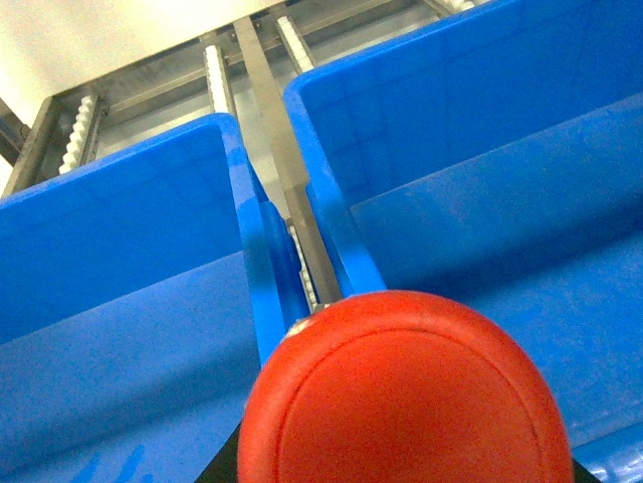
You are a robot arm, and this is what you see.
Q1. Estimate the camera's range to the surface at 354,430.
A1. 0.065 m

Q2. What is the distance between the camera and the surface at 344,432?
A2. 0.065 m

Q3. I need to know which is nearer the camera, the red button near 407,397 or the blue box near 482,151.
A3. The red button

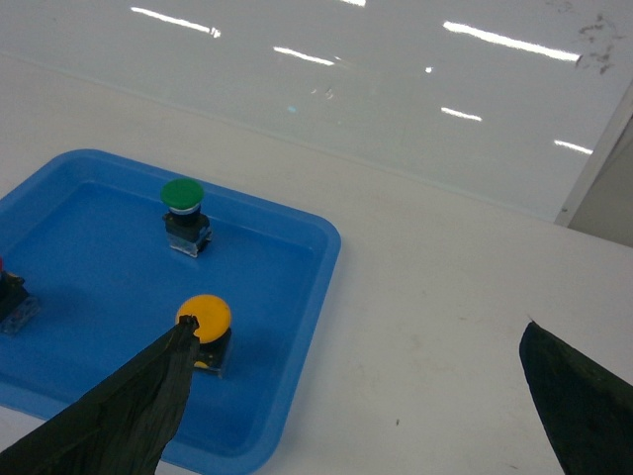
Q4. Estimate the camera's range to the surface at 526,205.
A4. 0.547 m

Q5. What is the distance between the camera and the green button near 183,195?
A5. 0.352 m

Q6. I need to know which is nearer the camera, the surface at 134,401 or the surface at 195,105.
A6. The surface at 134,401

